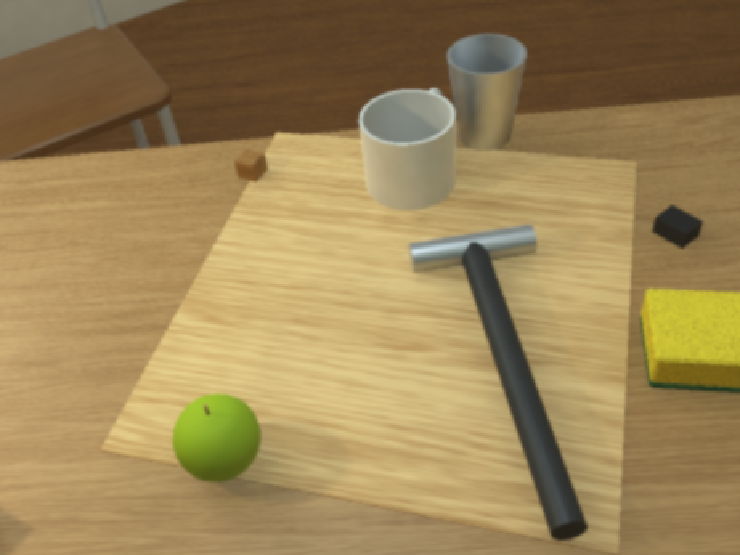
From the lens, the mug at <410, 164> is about 75.3 cm away.
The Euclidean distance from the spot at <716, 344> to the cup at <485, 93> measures 32.5 cm.
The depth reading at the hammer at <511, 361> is 62.3 cm.
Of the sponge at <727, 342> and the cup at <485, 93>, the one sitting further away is the cup.
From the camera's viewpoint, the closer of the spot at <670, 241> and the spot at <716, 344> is the spot at <716, 344>.
